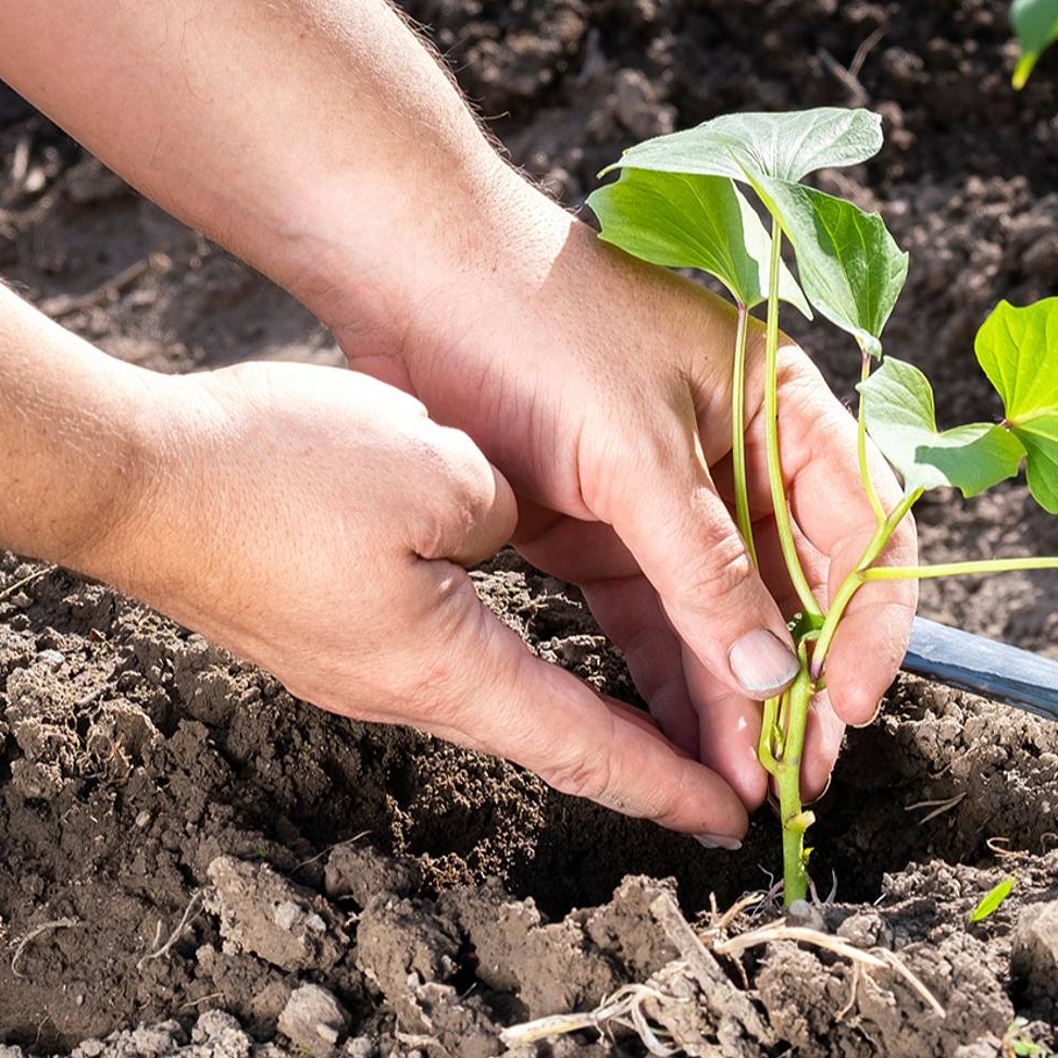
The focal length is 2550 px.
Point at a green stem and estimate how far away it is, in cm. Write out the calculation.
Position in the image: (771, 435)
Edge pixels: (774, 221), (813, 615)
Apparent size = √((813 − 774)² + (615 − 221)²) = 396 px
Real size ≈ 9.5 cm
Depth = focal length × real size ÷ apparent size = 2550 × 9.5 ÷ 396 = 61.2 cm
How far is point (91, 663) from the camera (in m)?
0.677
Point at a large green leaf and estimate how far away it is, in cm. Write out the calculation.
Position in the image: (762, 145)
Edge pixels: (605, 171), (883, 134)
Apparent size = √((883 − 605)² + (171 − 134)²) = 280 px
Real size ≈ 6.7 cm
Depth = focal length × real size ÷ apparent size = 2550 × 6.7 ÷ 280 = 61.0 cm
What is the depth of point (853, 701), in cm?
60.9
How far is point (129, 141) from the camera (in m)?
0.665
